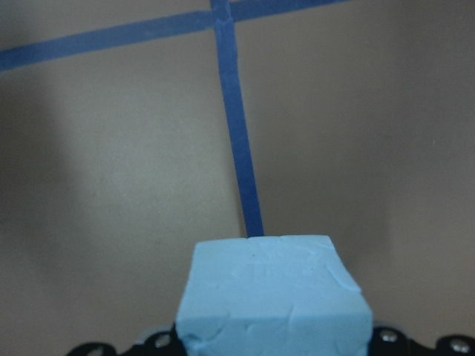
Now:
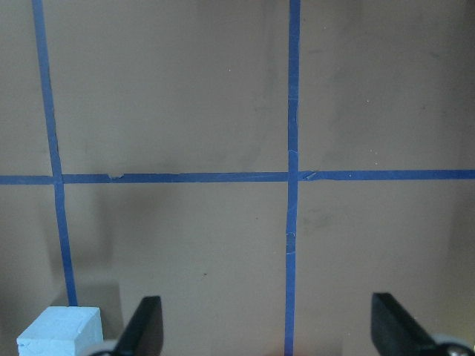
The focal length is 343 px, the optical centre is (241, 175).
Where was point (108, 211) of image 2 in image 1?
[329, 66]
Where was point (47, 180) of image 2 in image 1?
[198, 20]
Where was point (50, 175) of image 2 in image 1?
[207, 8]
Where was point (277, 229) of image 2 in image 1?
out of view
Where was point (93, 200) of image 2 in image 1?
[296, 48]
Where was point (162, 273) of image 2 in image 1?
[438, 183]
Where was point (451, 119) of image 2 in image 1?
out of view
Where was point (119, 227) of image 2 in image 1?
[350, 99]
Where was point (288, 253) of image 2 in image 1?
out of view
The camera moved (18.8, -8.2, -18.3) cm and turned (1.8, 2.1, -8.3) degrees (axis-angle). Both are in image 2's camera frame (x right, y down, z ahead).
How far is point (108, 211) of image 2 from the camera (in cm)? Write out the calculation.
In image 1: (329, 66)
Lens distortion: small
With the camera's turn undone = (329, 66) rotated by (-1.8, -2.1, 8.3) degrees = (329, 91)
Shift in x = 329 - 108 = 221 px
Pixels from centre = 329 - 241 = 88 px
Depth = (focal length * move right - pixels from centre * move ahead) / shift = (343 * 18.8 - 88 * (-18.3)) / 221 = (6448.4 - (-1610.4)) / 221 = 8058.8 / 221 = 36.5 cm
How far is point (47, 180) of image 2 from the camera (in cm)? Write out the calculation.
In image 1: (198, 20)
Lens distortion: small
With the camera's turn undone = (198, 20) rotated by (-1.8, -2.1, 8.3) degrees = (208, 27)
Shift in x = 208 - 47 = 161 px
Pixels from centre = 208 - 241 = -33 px
Depth = (focal length * move right - pixels from centre * move ahead) / shift = (343 * 18.8 - (-33) * (-18.3)) / 161 = (6448.4 - 603.9) / 161 = 5844.5 / 161 = 36.3 cm
